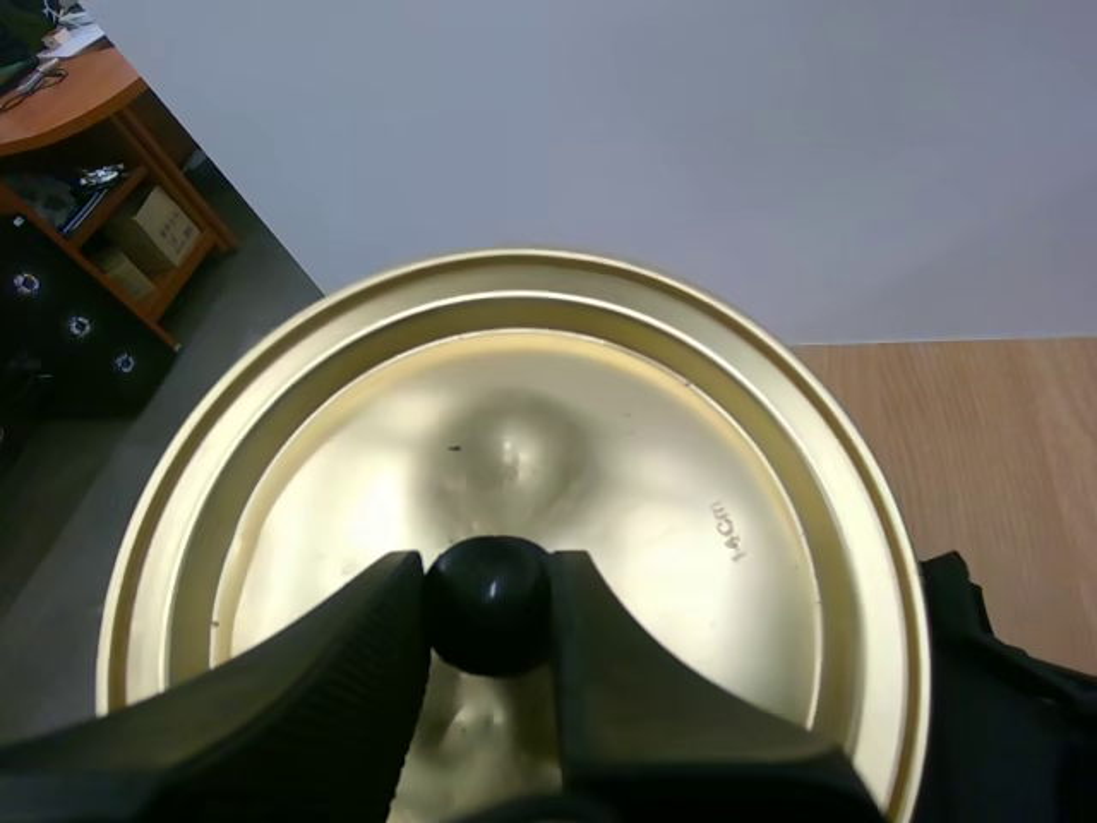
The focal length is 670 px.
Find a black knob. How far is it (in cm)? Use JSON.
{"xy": [485, 592], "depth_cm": 11.3}
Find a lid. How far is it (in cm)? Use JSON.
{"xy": [566, 402], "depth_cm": 15.7}
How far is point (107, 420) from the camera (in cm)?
209.3
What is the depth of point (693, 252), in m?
0.46
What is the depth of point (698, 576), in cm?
14.2
